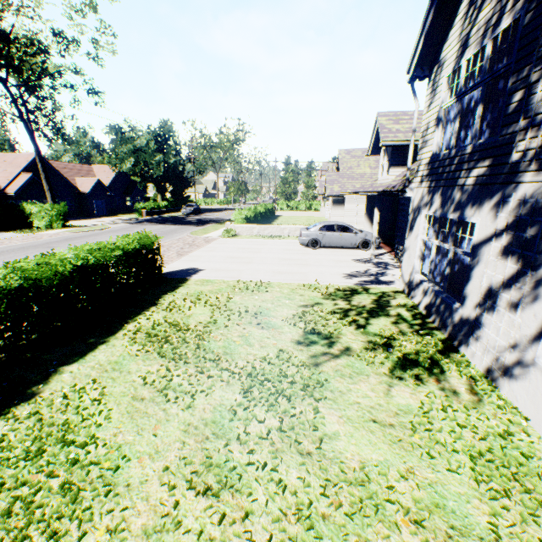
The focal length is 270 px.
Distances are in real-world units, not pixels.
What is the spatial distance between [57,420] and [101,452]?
112 cm

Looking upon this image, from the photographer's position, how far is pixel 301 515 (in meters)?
2.87

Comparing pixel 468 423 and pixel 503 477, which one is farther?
pixel 468 423

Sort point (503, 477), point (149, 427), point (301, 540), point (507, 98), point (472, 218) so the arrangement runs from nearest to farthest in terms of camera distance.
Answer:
1. point (301, 540)
2. point (503, 477)
3. point (149, 427)
4. point (507, 98)
5. point (472, 218)

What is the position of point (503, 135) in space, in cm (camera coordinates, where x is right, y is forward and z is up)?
(421, 491, 245)

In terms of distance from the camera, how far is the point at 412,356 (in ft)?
18.8

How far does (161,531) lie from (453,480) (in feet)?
11.1

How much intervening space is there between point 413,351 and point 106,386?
618 cm

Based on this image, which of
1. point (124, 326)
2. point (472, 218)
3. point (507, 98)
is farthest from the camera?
point (124, 326)

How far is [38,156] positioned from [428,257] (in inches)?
1247

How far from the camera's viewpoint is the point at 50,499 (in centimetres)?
302

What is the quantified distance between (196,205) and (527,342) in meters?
44.6

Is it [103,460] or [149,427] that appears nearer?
[103,460]

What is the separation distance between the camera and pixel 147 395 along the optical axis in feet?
15.2

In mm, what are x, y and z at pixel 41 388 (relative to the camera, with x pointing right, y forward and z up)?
(-4086, 4816, -2085)

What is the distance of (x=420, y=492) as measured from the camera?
10.4 feet

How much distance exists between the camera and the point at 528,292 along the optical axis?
13.9 ft

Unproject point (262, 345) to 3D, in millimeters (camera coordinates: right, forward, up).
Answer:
(-204, 6207, -1697)

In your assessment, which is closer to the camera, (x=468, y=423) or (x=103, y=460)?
(x=103, y=460)

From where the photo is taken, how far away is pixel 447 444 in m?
3.77

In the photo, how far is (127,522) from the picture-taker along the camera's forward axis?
2857mm

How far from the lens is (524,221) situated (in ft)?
14.3

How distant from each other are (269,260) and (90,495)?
1145 cm
